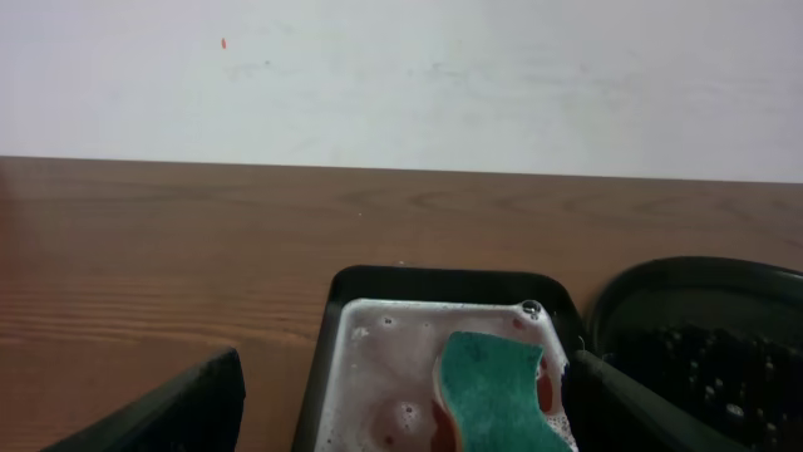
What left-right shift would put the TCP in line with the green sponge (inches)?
right by 2.3
